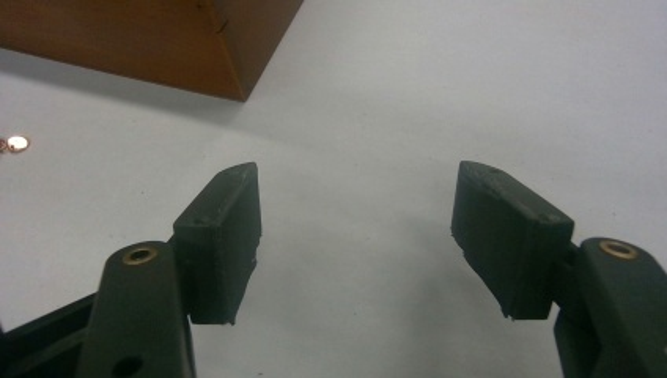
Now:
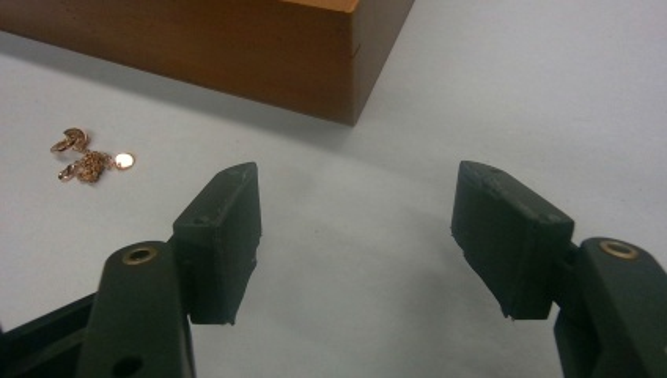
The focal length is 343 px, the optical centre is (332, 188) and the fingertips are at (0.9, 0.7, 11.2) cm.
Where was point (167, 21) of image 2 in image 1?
[47, 3]
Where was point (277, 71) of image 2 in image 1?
[161, 51]
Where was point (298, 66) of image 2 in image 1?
[177, 45]
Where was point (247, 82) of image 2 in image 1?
[140, 64]
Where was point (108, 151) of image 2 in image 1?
[2, 135]
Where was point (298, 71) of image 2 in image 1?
[179, 50]
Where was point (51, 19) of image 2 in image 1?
out of view
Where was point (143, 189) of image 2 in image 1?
[39, 171]
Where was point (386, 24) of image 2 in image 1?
[268, 5]
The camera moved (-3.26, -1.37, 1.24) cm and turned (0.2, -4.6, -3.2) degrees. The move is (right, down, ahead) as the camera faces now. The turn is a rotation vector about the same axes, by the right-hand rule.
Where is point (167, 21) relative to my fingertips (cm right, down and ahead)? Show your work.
In image 1: (47, 3)
Lens distortion: small
With the camera's turn undone = (47, 3) rotated by (-0.2, 4.6, 3.2) degrees = (101, 1)
Shift in x = 101 - 167 = -66 px
Pixels from centre = 101 - 332 = -231 px
Depth = (focal length · move right - pixels from centre · move ahead) / shift = (343 · (-3.26) - (-231) · 1.24) / (-66) = (-1118.18 - (-286.44)) / (-66) = -831.74 / (-66) = 12.6 cm
Right of the camera = (x - centre x) · depth / focal length = (167 - 332) · 12.6 / 343 = -6.1 cm
Down from the camera = (y - centre y) · depth / focal length = (21 - 188) · 12.6 / 343 = -6.1 cm
From the fingertips = (right, down, depth) - fingertips = (-6.1, -6.1, 12.6) - (0.9, 0.7, 11.2) = (-7.0, -6.8, 1.4) cm
Between the fingers? no
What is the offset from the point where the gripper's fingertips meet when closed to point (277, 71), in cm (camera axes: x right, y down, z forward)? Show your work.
In image 1: (161, 51)
Lens distortion: small
With the camera's turn undone = (161, 51) rotated by (-0.2, 4.6, 3.2) degrees = (202, 49)
Shift in x = 202 - 277 = -75 px
Pixels from centre = 202 - 332 = -130 px
Depth = (focal length · move right - pixels from centre · move ahead) / shift = (343 · (-3.26) - (-130) · 1.24) / (-75) = (-1118.18 - (-161.2)) / (-75) = -956.98 / (-75) = 12.8 cm
Right of the camera = (x - centre x) · depth / focal length = (277 - 332) · 12.8 / 343 = -2.1 cm
Down from the camera = (y - centre y) · depth / focal length = (71 - 188) · 12.8 / 343 = -4.4 cm
From the fingertips = (right, down, depth) - fingertips = (-2.1, -4.4, 12.8) - (0.9, 0.7, 11.2) = (-3.0, -5.1, 1.6) cm
Between the fingers? no
